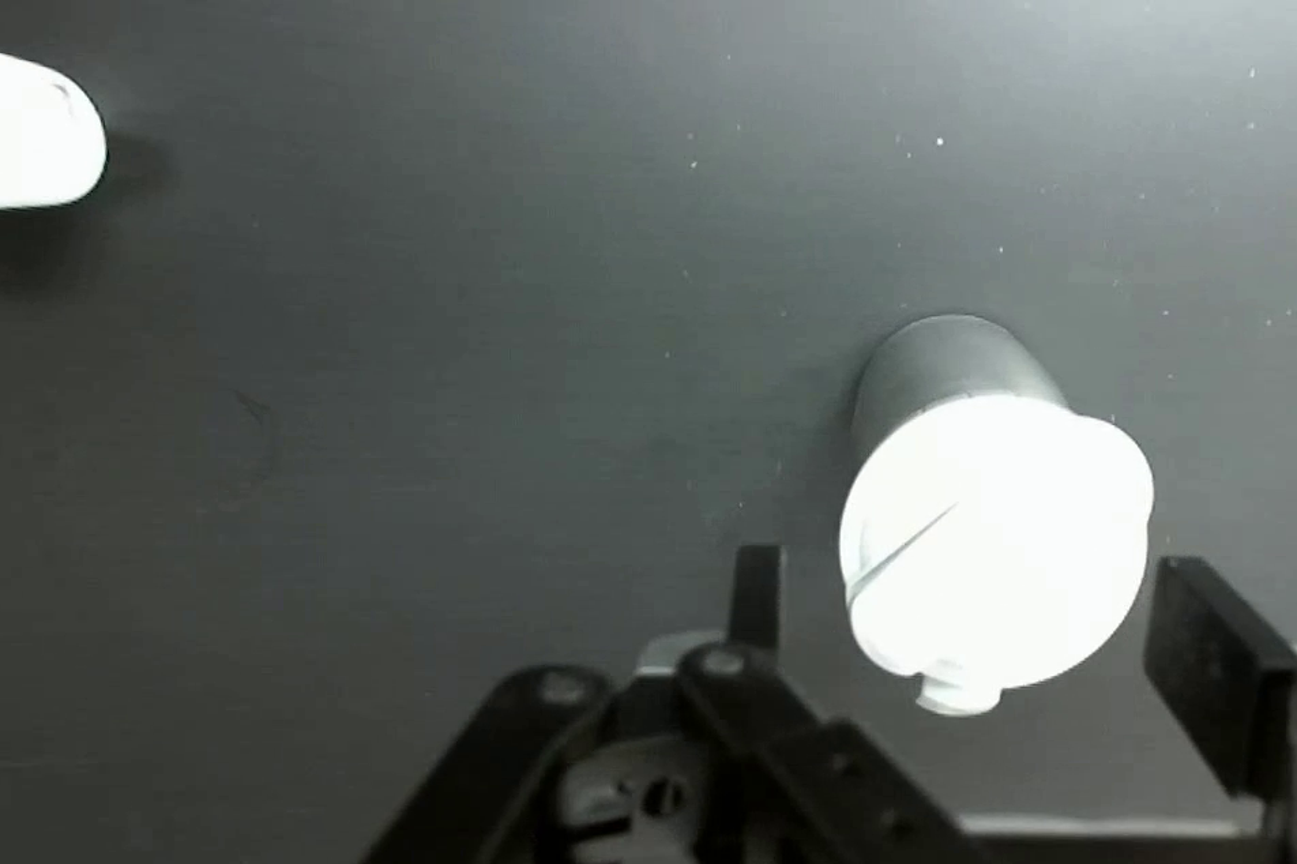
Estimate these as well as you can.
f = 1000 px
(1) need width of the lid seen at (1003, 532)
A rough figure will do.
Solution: Roughly 0.09 meters
